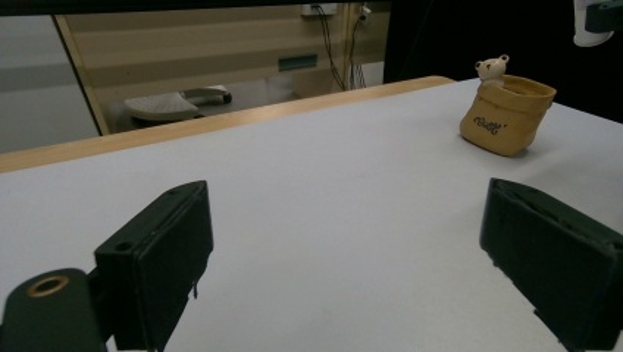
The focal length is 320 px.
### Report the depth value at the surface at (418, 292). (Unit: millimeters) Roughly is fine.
222 millimetres

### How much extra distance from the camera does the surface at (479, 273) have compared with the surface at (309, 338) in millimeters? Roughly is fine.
43 millimetres

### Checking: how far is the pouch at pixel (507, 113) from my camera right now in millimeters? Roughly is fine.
355 millimetres

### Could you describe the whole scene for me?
Two black gripper jaws reach in over a mostly empty white table with a wooden edge. A tan pouch with a little bear's head poking out sits toward the far right. Behind the table are a light-coloured wall with hanging cables and part of a chair near the floor.

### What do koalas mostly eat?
Eucalyptus leaves

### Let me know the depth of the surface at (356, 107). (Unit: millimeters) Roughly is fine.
494 millimetres

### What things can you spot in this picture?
Black gripper jaws, white tabletop, tan pouch, small bear figure, chair base, cables

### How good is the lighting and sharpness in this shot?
The lighting is rather dim and the image looks slightly soft and grainy.

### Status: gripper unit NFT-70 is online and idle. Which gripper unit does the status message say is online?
The status message says unit NFT-70 is online.

